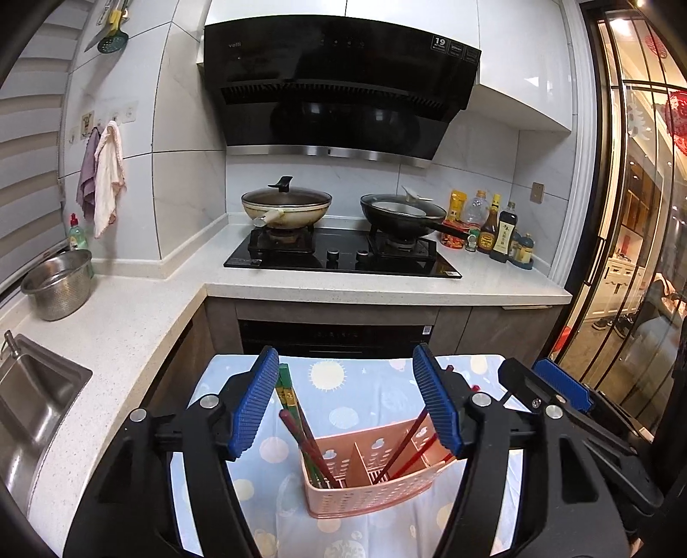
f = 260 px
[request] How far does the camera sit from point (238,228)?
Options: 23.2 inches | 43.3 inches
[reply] 43.3 inches
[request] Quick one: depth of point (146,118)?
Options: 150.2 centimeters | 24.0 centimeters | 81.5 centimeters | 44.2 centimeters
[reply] 44.2 centimeters
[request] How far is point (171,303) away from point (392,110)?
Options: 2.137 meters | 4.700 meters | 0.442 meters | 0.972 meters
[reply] 0.972 meters
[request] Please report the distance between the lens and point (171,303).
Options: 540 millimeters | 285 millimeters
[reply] 540 millimeters
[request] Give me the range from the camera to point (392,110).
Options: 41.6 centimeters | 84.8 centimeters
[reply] 84.8 centimeters
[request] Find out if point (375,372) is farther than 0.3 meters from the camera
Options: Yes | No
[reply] Yes
